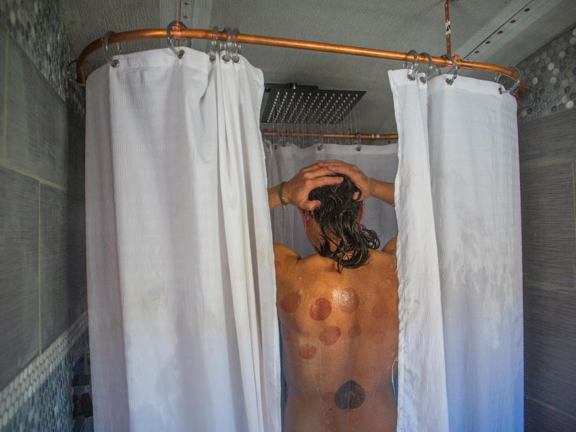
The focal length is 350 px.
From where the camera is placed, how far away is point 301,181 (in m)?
1.06

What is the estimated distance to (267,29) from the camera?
1117mm

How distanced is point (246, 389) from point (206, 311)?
20 cm

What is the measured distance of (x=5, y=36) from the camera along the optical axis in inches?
23.5

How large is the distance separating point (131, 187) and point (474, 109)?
95cm

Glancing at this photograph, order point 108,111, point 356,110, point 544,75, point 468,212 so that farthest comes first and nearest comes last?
point 356,110 > point 544,75 > point 468,212 > point 108,111

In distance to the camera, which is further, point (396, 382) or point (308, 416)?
point (396, 382)

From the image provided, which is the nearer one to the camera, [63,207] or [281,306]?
[63,207]

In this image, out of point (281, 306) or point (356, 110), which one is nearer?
point (281, 306)

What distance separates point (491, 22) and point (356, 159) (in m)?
0.75

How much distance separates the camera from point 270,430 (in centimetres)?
83

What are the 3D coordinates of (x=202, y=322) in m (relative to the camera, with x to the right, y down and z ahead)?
(-0.19, 0.23, 0.77)

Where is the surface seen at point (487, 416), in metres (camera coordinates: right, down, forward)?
(0.56, 0.57, 1.03)

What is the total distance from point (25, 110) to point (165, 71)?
291 millimetres

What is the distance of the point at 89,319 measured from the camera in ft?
2.65

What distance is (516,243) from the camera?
1.08m

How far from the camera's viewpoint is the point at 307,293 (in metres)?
1.04

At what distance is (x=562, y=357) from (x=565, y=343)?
0.05 m

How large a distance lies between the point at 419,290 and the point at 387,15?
81cm

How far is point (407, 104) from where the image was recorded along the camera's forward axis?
930 mm

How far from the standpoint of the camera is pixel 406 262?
0.91 meters

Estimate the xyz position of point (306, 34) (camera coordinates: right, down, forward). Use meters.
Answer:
(0.06, -0.59, 1.15)

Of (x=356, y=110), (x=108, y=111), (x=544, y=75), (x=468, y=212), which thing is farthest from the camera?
(x=356, y=110)
